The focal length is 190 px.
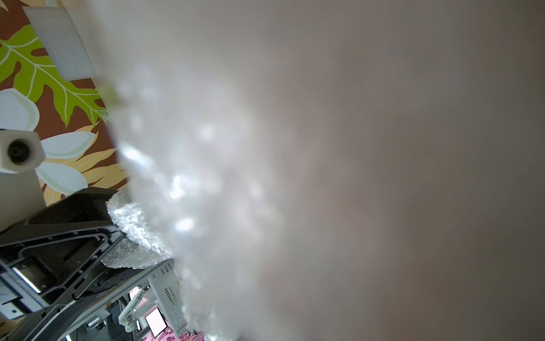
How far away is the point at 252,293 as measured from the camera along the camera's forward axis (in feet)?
0.33

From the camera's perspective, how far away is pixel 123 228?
0.575ft

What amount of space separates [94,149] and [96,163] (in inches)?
1.43

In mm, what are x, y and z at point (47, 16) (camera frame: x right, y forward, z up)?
(-331, 283, 211)

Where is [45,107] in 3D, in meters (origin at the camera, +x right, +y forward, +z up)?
(-0.535, 0.452, 0.139)

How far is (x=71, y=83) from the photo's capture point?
47.5 centimetres

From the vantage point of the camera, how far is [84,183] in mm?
521

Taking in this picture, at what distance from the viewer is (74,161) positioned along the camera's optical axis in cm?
50.1

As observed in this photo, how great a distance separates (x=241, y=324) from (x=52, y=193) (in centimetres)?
65.4

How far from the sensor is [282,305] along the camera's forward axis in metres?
0.07

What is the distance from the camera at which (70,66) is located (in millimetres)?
310

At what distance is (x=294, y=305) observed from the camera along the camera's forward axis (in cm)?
7.2

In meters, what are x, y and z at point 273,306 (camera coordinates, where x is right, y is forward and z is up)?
(0.001, 0.091, -0.061)

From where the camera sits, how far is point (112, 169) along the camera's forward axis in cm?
55.8
